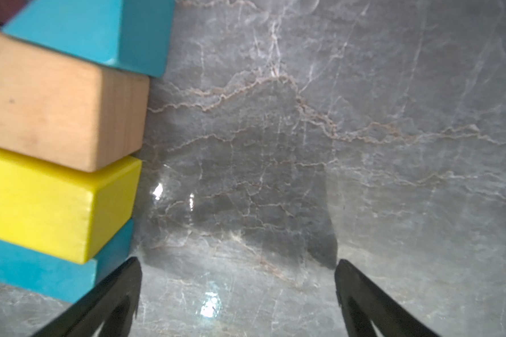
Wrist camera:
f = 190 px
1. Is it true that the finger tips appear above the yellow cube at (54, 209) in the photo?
No.
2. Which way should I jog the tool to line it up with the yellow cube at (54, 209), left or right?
Left, judging by the image.
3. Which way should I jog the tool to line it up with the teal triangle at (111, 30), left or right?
Left, judging by the image.
